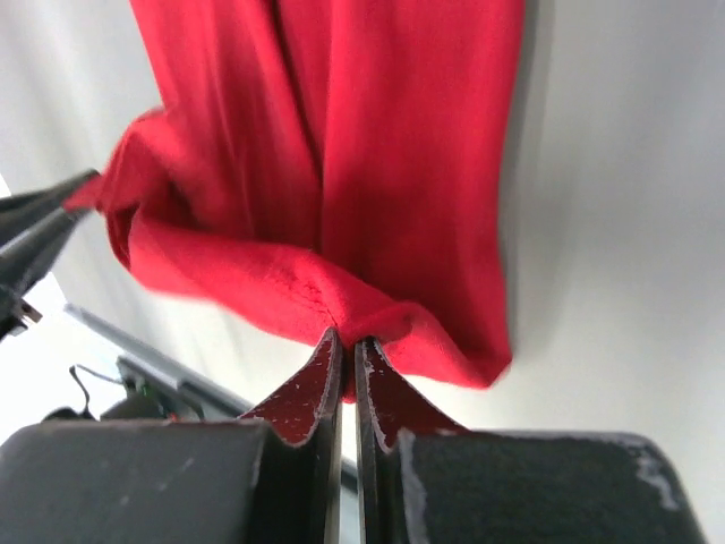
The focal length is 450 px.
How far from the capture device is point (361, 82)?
0.160 meters

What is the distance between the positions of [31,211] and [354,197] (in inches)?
6.21

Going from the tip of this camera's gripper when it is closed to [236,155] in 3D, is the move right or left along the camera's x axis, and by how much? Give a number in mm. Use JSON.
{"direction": "left", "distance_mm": 58}

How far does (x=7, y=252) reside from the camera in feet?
0.680

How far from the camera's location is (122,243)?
21.6 cm

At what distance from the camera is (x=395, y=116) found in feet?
0.539

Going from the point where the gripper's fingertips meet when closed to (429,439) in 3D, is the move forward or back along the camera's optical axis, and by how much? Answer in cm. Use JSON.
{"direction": "back", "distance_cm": 11.6}

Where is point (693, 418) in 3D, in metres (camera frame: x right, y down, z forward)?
(0.118, 0.051, 0.156)

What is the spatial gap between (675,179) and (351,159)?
110mm

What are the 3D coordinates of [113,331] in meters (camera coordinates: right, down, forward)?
(-0.320, 0.072, 0.566)

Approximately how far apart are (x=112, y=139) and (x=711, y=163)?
35.8cm

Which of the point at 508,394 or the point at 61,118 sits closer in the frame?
the point at 508,394

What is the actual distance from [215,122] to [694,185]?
196mm

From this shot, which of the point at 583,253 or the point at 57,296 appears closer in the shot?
the point at 583,253

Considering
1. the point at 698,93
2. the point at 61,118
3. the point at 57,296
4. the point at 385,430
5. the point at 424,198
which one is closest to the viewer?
the point at 385,430

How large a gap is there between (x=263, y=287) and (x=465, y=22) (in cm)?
11.2

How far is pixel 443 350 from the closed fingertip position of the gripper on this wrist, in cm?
4.3

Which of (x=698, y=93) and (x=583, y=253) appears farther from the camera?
(x=583, y=253)

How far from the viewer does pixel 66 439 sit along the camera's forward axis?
0.033 meters

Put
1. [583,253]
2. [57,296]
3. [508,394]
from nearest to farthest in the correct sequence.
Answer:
[583,253] < [508,394] < [57,296]

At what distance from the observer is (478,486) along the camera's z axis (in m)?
0.031

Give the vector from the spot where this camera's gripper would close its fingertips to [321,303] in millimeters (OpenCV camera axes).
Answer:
(-10, -11, 2)

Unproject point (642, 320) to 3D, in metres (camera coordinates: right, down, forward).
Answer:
(0.096, 0.015, 0.151)

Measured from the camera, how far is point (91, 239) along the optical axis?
0.460m

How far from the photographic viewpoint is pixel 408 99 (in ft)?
0.523

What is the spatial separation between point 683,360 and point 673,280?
0.031 meters

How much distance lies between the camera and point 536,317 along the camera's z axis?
0.579ft
